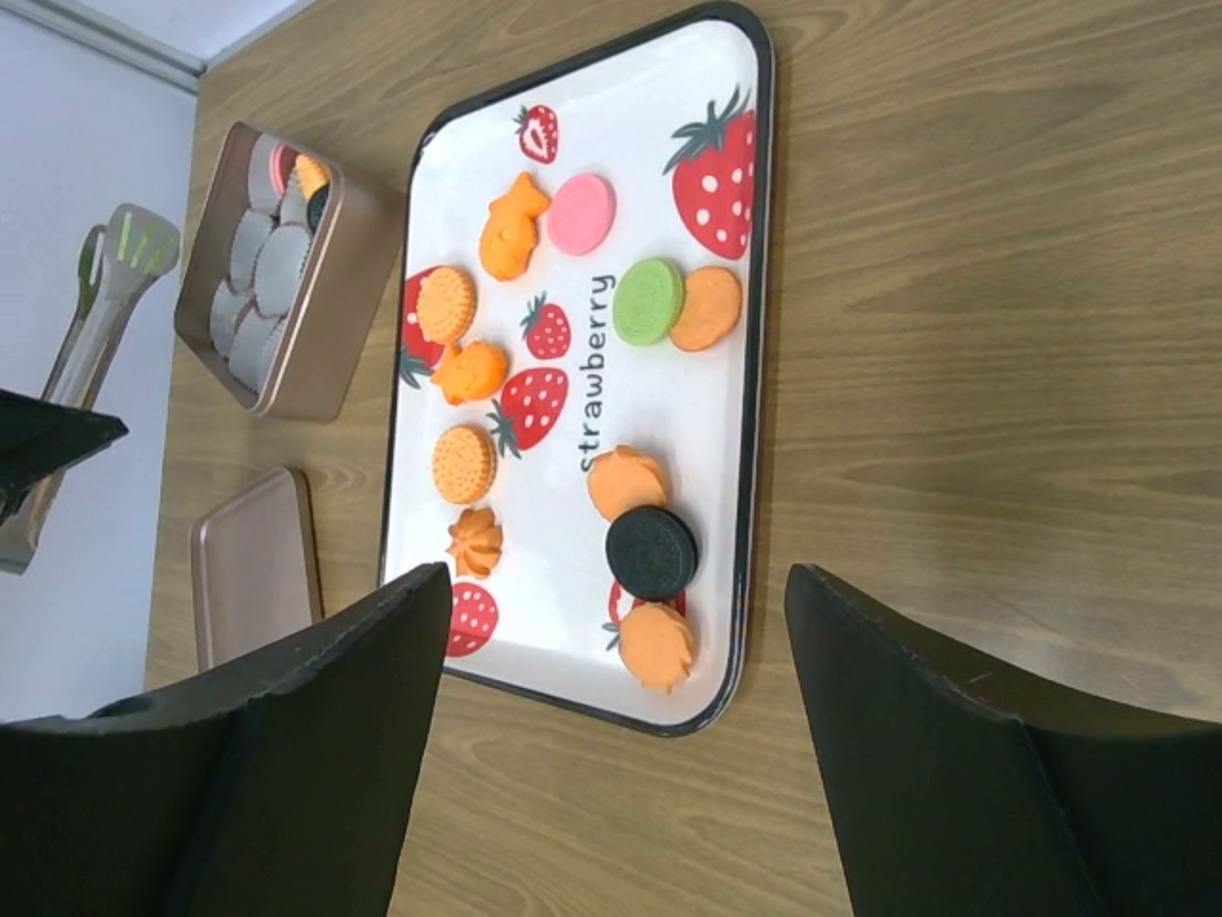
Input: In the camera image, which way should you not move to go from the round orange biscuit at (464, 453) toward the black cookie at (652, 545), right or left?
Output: left
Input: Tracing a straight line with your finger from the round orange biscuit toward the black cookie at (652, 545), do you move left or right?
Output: right
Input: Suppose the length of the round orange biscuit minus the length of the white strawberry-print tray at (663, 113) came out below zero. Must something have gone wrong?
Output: no
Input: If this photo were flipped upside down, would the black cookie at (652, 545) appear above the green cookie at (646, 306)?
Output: yes
